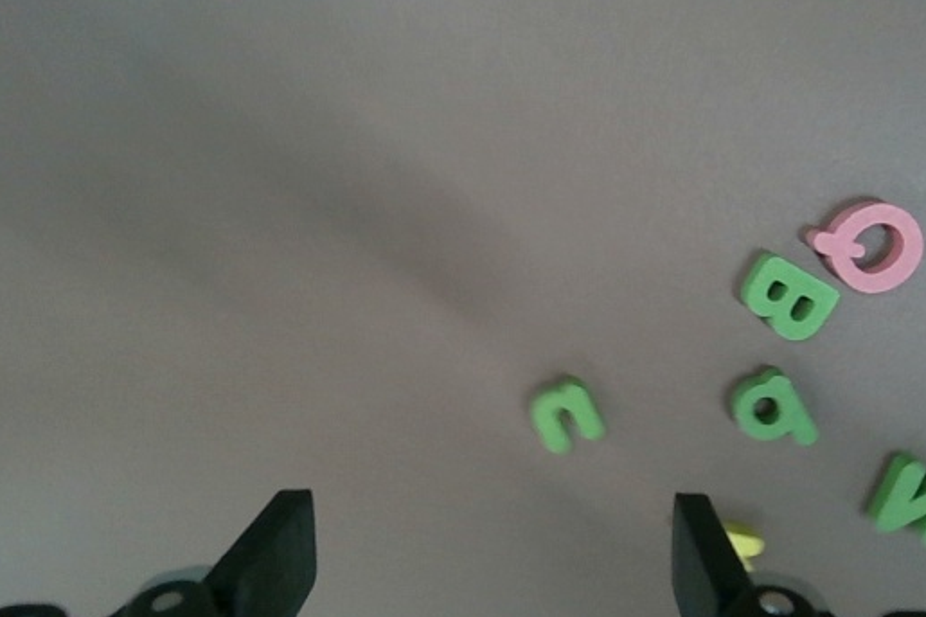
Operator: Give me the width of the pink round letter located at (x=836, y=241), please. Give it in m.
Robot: 0.033
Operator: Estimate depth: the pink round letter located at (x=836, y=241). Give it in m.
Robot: 0.248
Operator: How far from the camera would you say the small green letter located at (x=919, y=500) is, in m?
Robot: 0.271
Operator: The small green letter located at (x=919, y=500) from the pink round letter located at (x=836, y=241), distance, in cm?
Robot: 11.1
